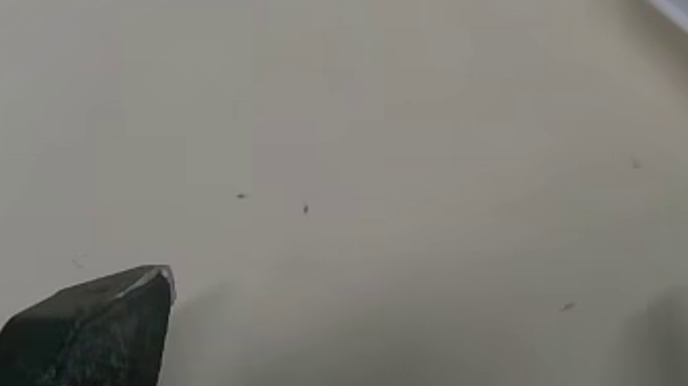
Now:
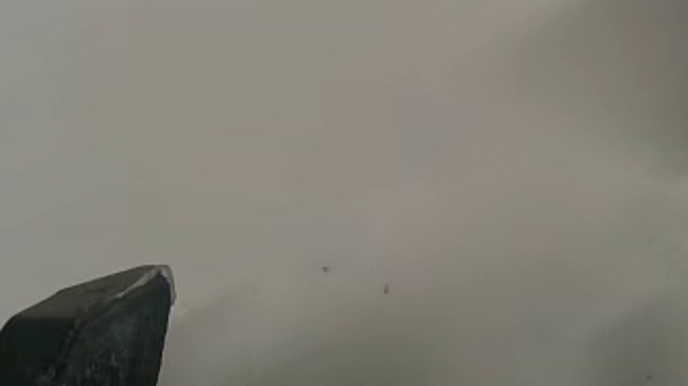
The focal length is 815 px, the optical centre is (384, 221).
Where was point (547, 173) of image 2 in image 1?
[482, 97]
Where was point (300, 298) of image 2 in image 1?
[221, 219]
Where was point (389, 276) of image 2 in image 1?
[312, 197]
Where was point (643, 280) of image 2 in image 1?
[575, 200]
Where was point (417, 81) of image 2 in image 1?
[356, 8]
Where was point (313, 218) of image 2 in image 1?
[240, 142]
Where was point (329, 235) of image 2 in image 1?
[255, 158]
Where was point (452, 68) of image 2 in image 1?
out of view
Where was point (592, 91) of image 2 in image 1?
[534, 16]
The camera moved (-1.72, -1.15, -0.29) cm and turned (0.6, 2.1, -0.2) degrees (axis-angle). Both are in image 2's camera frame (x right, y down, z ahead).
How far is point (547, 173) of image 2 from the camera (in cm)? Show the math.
Match in image 1: (482, 97)
Lens distortion: small
Corrected for the turn = (482, 97) rotated by (-0.6, -2.1, 0.2) degrees = (452, 106)
Disparity in x = 452 - 547 = -95 px
Pixels from centre = 452 - 384 = 68 px
Depth = (focal length * move right - pixels from centre * move ahead) / disparity = (815 * (-1.72) - 68 * (-0.29)) / (-95) = (-1401.8 - (-19.72)) / (-95) = -1382.08 / (-95) = 14.5 cm
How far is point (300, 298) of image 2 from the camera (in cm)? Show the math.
Match in image 1: (221, 219)
Lens distortion: small
Corrected for the turn = (221, 219) rotated by (-0.6, -2.1, 0.2) degrees = (190, 227)
Disparity in x = 190 - 300 = -110 px
Pixels from centre = 190 - 384 = -194 px
Depth = (focal length * move right - pixels from centre * move ahead) / disparity = (815 * (-1.72) - (-194) * (-0.29)) / (-110) = (-1401.8 - 56.26) / (-110) = -1458.06 / (-110) = 13.3 cm
